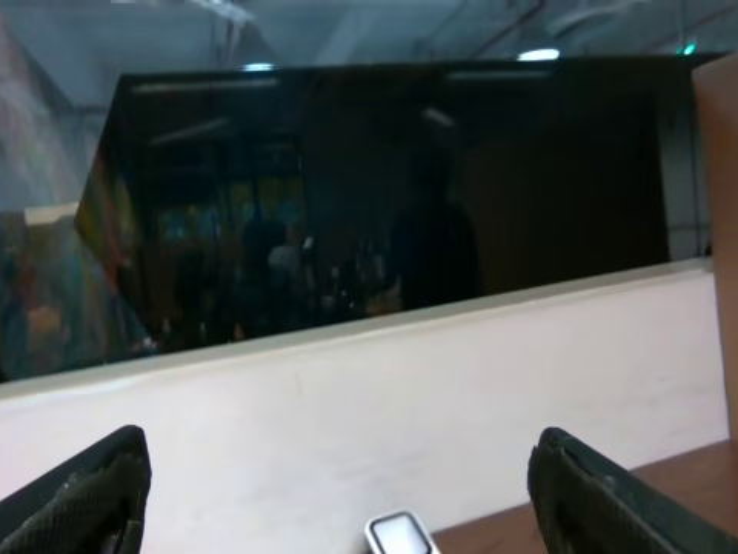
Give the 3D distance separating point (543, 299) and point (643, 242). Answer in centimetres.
29.4 cm

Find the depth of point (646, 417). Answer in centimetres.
99.8 cm

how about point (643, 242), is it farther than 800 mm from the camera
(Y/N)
Y

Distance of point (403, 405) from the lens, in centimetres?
83.1 cm

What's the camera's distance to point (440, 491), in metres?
0.860 m

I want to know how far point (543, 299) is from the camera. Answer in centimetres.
92.2 cm

